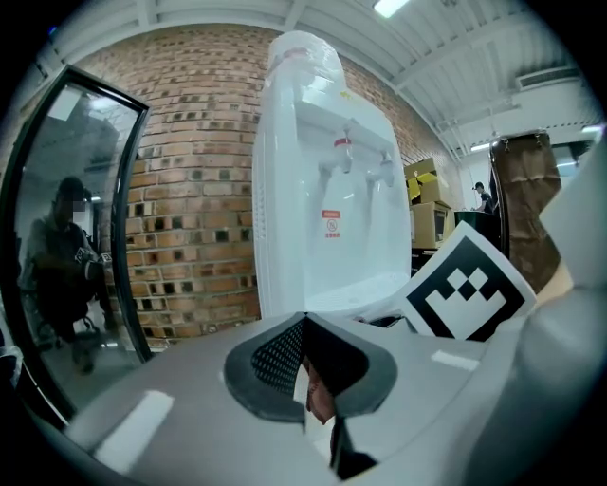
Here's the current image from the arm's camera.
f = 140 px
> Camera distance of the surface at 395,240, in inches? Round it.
About 11in
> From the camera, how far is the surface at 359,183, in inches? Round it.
About 10in
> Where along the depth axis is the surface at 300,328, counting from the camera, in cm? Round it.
About 9cm
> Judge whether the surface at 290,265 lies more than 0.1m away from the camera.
Yes
